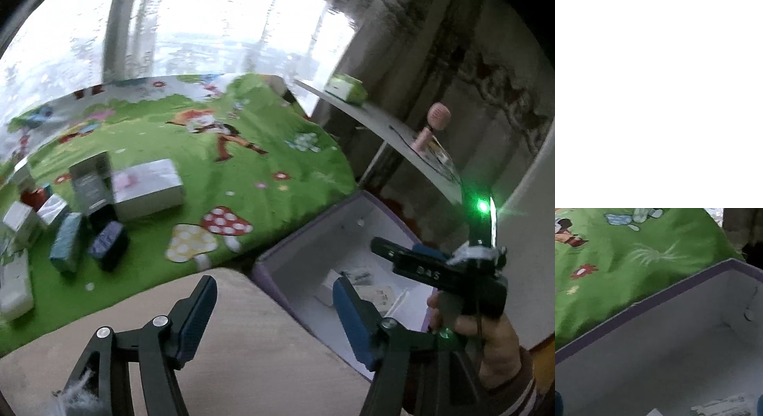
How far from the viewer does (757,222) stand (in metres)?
0.97

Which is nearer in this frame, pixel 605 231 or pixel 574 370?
pixel 574 370

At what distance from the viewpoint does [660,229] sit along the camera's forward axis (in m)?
0.30

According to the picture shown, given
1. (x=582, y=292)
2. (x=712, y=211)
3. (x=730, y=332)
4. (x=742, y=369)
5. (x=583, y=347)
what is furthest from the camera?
(x=712, y=211)

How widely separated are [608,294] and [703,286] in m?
0.10

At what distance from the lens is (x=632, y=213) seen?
350mm

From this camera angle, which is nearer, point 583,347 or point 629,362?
point 583,347

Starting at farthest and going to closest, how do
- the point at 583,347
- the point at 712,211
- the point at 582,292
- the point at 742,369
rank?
1. the point at 712,211
2. the point at 742,369
3. the point at 582,292
4. the point at 583,347

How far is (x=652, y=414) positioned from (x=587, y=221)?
31.9 centimetres

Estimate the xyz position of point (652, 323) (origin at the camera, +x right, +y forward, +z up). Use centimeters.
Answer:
(-0.7, 24.1, -1.1)

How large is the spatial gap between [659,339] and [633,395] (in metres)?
0.08

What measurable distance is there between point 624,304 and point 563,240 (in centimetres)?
20.1

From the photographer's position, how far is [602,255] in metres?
0.29

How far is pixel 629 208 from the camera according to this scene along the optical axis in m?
0.36

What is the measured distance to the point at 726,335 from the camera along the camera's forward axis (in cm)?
31.1

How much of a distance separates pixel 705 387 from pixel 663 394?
0.05 m

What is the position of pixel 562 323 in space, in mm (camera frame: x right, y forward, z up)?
(-99, 227, -11)

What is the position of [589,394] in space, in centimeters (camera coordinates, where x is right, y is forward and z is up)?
(-8.3, 26.1, -9.7)

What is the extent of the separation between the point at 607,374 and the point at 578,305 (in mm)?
84

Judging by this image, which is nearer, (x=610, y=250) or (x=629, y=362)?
(x=629, y=362)

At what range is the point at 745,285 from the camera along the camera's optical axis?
0.25 m

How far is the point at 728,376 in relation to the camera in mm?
272

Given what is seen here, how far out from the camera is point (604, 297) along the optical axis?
242mm
